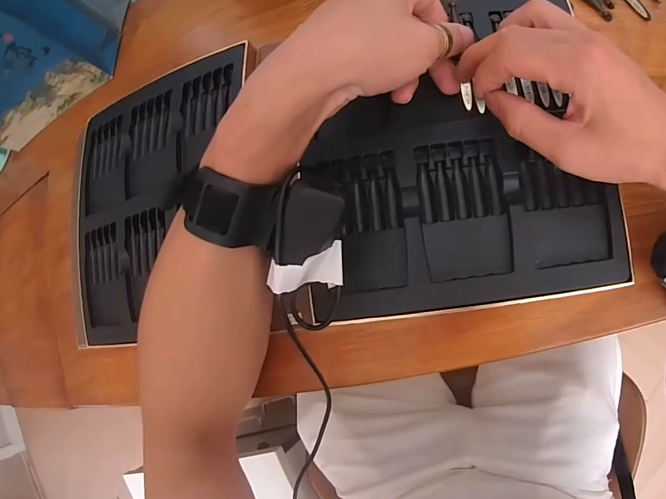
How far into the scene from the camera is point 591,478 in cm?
34.9

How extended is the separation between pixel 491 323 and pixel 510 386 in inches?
8.86

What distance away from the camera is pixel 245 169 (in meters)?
0.190

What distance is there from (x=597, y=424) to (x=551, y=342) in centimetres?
24.7

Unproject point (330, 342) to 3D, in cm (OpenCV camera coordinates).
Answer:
(-0.3, 6.7, 28.5)

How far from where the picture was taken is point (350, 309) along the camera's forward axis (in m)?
0.261

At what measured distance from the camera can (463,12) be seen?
0.850 ft

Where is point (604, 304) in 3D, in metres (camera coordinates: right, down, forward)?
(0.189, 0.038, 0.229)

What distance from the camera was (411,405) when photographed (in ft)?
1.499

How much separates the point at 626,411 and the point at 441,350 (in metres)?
0.394

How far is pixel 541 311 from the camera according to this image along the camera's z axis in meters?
0.244

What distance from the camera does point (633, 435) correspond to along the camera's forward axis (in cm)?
40.1

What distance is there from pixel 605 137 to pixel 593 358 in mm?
360

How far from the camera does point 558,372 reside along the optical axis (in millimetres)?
402

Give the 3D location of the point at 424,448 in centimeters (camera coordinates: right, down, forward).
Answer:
(9.6, 23.3, 41.4)

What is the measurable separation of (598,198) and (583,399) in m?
0.284

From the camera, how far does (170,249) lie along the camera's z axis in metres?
0.215

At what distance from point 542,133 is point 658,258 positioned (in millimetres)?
112
